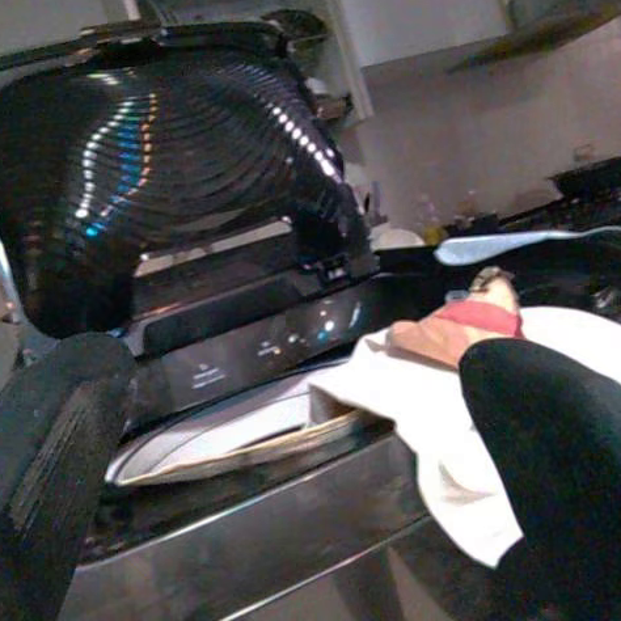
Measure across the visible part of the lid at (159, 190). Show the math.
True size ≈ 38.9 cm
Edge pixels: (111, 27), (193, 303)
Size in pixels = √((193 − 111)² + (303 − 27)²) = 288 px
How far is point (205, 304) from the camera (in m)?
0.718
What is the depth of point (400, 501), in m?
0.305
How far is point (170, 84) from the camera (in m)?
0.689
